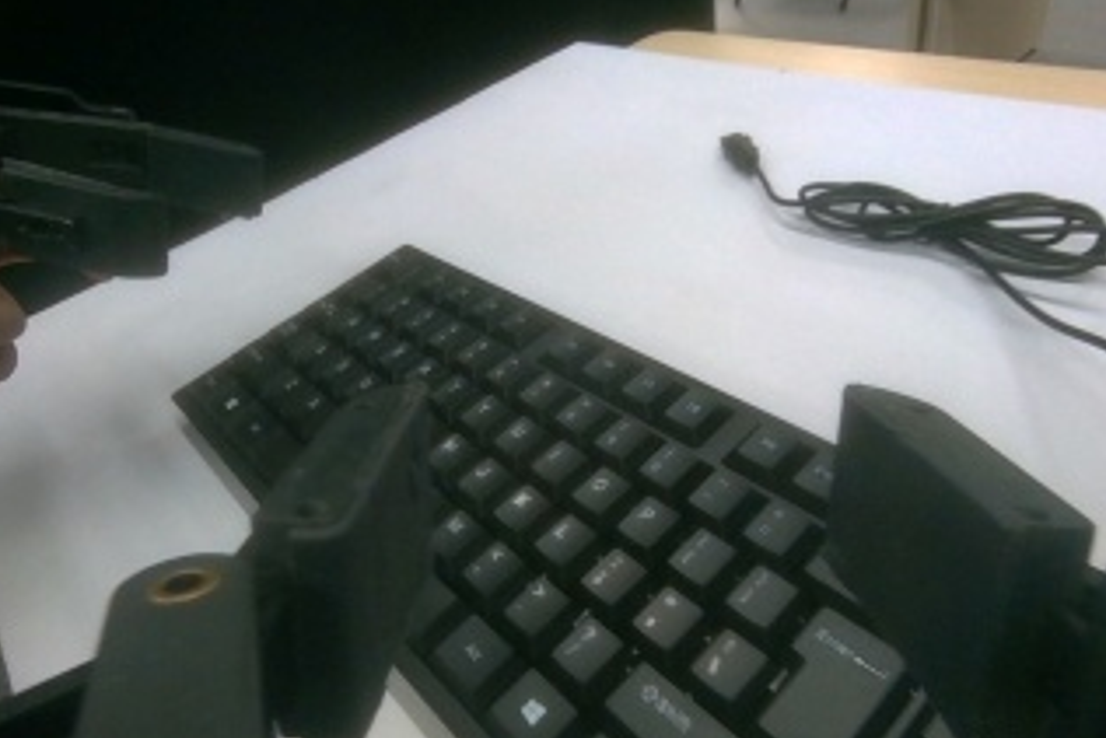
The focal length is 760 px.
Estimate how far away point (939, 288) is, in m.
0.294
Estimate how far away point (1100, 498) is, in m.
0.210
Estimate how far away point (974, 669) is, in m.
0.070
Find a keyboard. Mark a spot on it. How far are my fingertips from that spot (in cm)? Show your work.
Where the fingertips would meet: pixel (622, 429), depth: about 11.2 cm
Keyboard: pixel (649, 659), depth: about 18.6 cm
Ahead = object depth - fingertip depth = 18.6 - 11.2 = 7.4 cm
Right of the fingertips: about 1.2 cm
Down from the fingertips: about 6.1 cm
Distance = sqrt(ahead^2 + right^2 + down^2) = sqrt(7.4^2 + 1.2^2 + 6.1^2) = 9.7 cm
